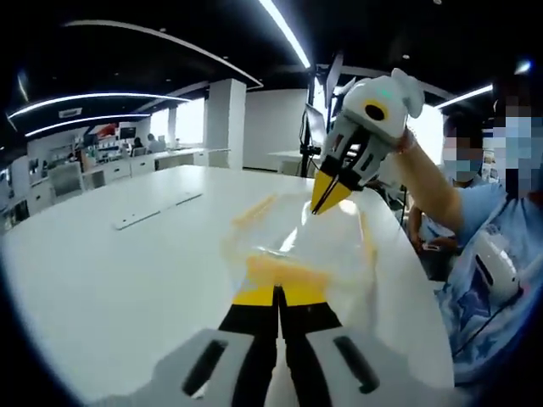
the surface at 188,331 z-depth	12.5 cm
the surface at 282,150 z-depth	487.8 cm
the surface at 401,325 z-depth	12.6 cm
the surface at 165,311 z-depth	13.9 cm
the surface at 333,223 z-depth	38.0 cm
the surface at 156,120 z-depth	539.2 cm
